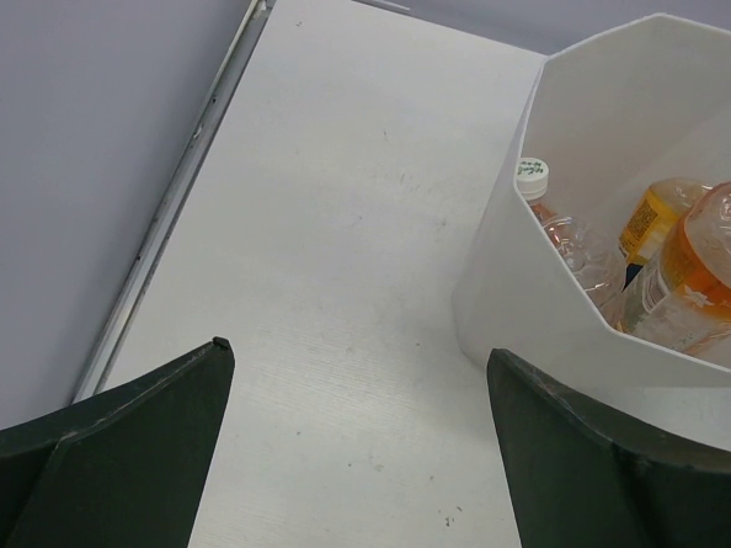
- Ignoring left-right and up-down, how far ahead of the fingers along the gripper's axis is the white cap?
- It's 19.4 cm.
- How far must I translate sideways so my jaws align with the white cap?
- For the white cap: 10.8 cm right.
